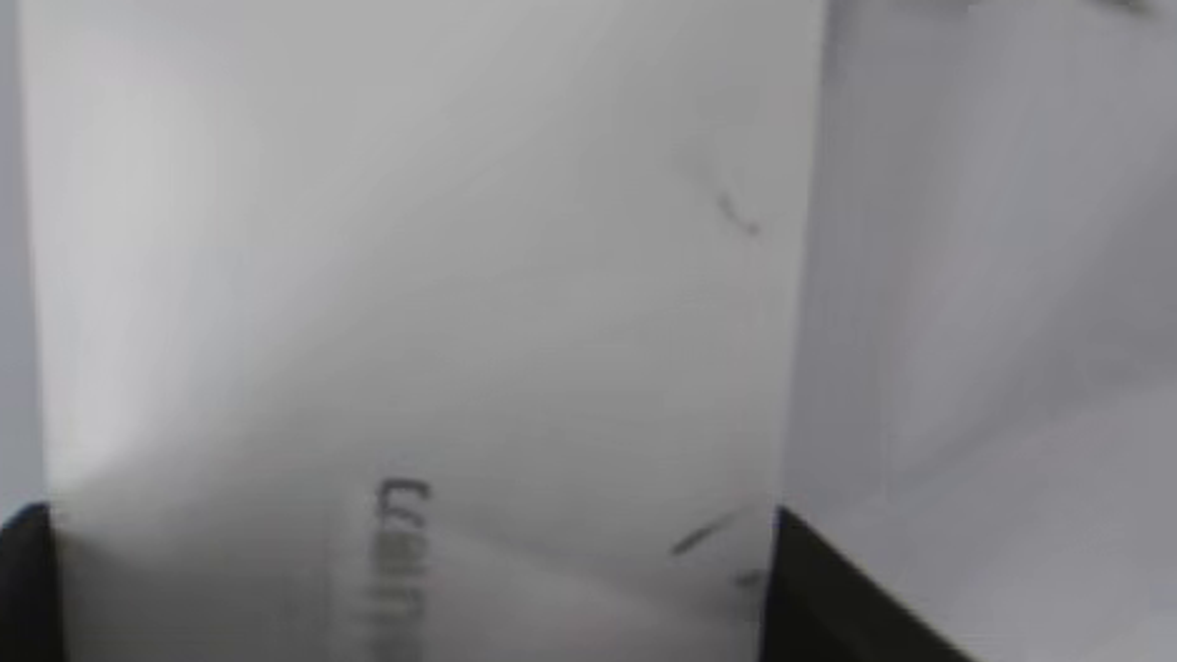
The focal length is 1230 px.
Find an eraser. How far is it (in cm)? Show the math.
Location: (406, 265)
Edge pixels: (44, 367), (790, 367)
Span in the image = 790 − 44 = 746 px
Real span ≈ 5.9 cm
Depth = focal length × real span / span in the image = 1230 × 5.9 / 746 = 9.7 cm
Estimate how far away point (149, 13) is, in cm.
9.1
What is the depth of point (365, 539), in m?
0.101
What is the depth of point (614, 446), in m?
0.096
